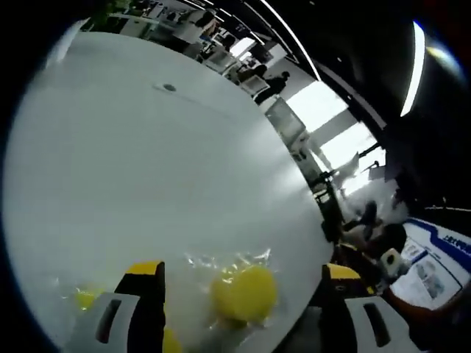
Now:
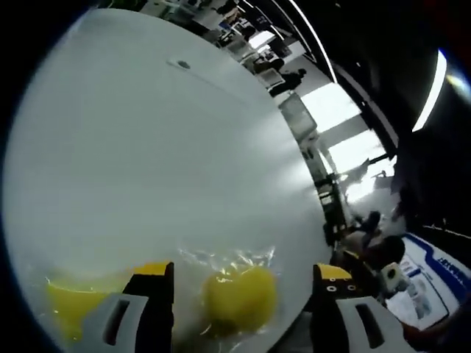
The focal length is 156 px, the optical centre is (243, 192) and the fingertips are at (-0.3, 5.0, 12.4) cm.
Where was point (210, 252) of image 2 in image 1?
[211, 256]
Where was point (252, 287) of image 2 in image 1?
[252, 284]
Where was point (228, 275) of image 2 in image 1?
[230, 275]
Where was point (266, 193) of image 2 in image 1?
[260, 199]
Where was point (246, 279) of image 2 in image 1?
[245, 277]
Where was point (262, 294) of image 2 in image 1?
[262, 291]
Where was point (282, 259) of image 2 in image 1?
[280, 259]
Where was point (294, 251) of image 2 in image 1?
[292, 250]
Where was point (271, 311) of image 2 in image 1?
[274, 306]
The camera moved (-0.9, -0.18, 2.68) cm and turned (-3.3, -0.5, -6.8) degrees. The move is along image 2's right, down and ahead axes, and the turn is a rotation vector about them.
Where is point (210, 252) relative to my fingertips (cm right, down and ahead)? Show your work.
Same point in image 1: (211, 256)
Lens distortion: small
With the camera's turn undone = (211, 256) rotated by (3.3, 0.5, 6.8) degrees = (206, 242)
Shift in y = 242 - 252 = -10 px
Pixels from centre = 242 - 192 = 50 px
Depth = (focal length · move down - pixels from centre · move ahead) / shift = (156 · (-0.18) - 50 · 2.68) / (-10) = (-28.08 - 134) / (-10) = -162.08 / (-10) = 16.2 cm
Right of the camera ≈ -3.7 cm
Down from the camera ≈ 6.8 cm
Offset = (right, down, depth) - fingertips = (-3.7, 6.8, 16.2) - (-0.3, 5.0, 12.4) = (-3.4, 1.8, 3.8) cm
Would the fingertips close on that exact spot? no
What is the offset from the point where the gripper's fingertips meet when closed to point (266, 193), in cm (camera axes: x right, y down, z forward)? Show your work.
Same point in image 1: (260, 199)
Lens distortion: small
With the camera's turn undone = (260, 199) rotated by (3.3, 0.5, 6.8) degrees = (261, 192)
Shift in x = 261 - 266 = -5 px, too small to triangulate
Depth by eye ≈ 30.9 cm
Right of the camera ≈ 4.4 cm
Down from the camera ≈ 0.2 cm
Offset = (right, down, depth) - fingertips = (4.4, 0.2, 30.9) - (-0.3, 5.0, 12.4) = (4.7, -4.8, 18.5) cm
Would the fingertips close on that exact spot? no
